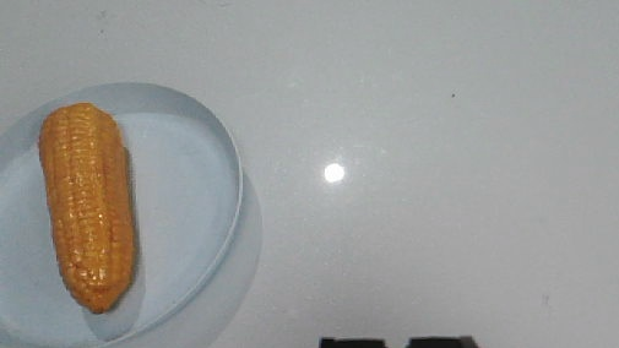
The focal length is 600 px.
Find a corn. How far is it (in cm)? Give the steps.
Location: (86, 205)
Endpoints: (76, 103), (107, 312)
Size in the image = √((107 - 76)² + (312 - 103)²) = 211 px
True size ≈ 13.1 cm
Depth = focal length · true size / size in the image = 600 · 13.1 / 211 = 37.3 cm
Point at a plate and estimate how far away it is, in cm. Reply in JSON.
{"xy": [196, 205], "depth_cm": 38.1}
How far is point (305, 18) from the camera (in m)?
0.445
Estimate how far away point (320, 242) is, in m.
0.364
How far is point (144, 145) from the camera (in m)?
0.405
